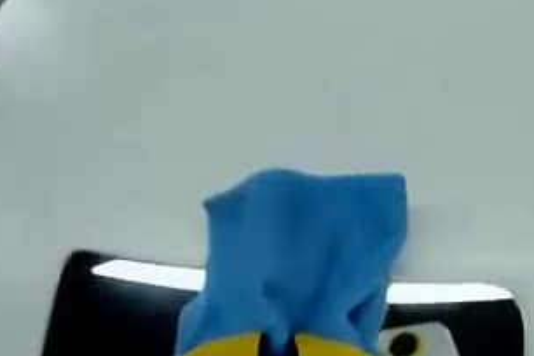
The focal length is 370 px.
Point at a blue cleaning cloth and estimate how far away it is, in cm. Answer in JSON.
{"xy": [302, 248], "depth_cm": 11.1}
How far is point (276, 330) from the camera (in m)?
0.101
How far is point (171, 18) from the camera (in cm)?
28.0
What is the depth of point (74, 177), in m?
0.233
